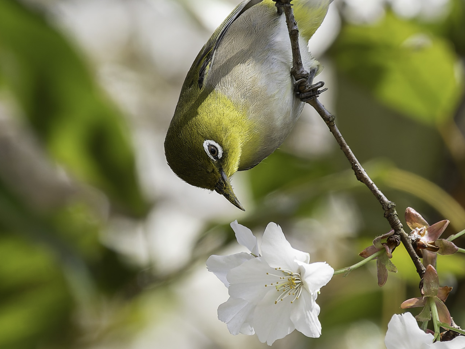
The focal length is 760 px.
Work out which of the green leaf located at (402, 67) and the yellow-green bird located at (240, 93) is closer to the camera. The yellow-green bird
Work out which of point (241, 268) and point (68, 101) is closer to the camera. Point (241, 268)
Find the depth of point (33, 287). 432 mm
Depth reading at point (33, 98)? 414 mm
What's the as-the-crow-flies distance from the green leaf located at (402, 67) to the yellow-green bird located at (240, 93)? 96 mm
